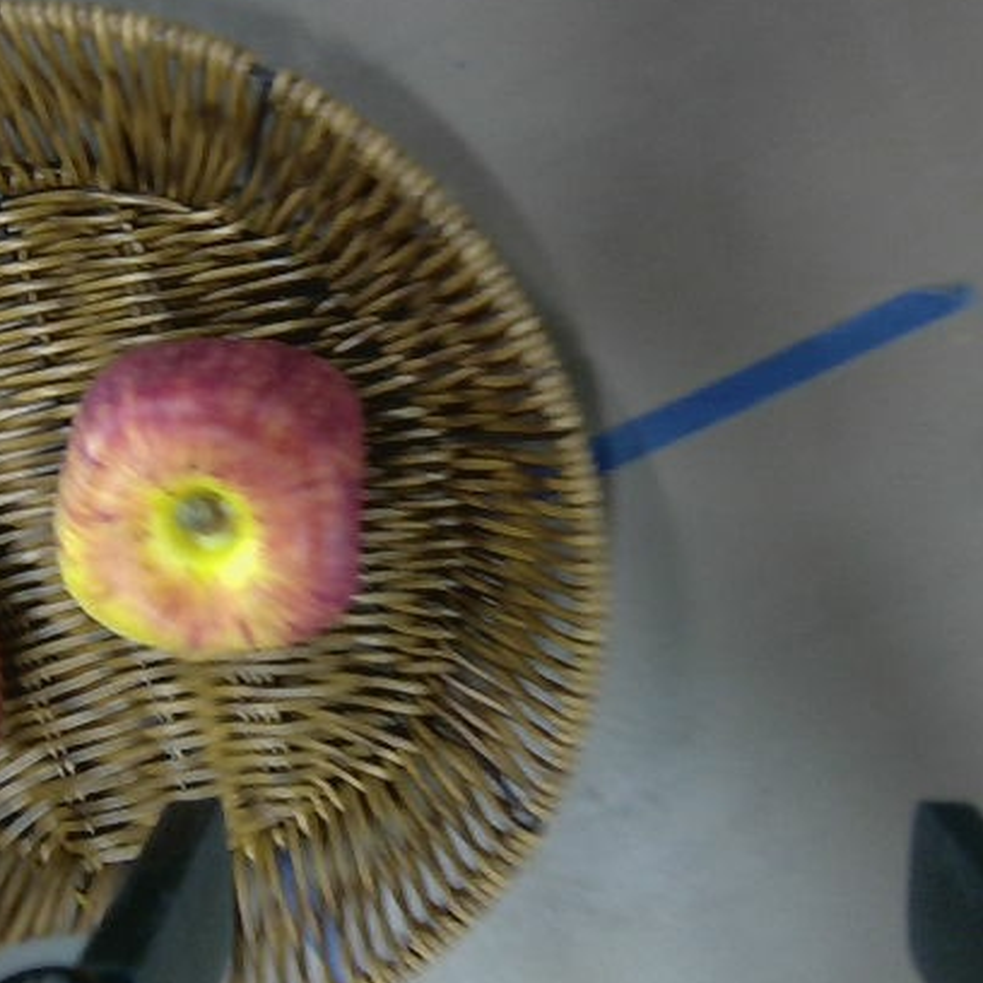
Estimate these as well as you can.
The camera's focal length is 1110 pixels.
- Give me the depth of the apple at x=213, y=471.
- 20.3 centimetres, roughly.
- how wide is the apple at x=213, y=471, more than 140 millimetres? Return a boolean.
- False
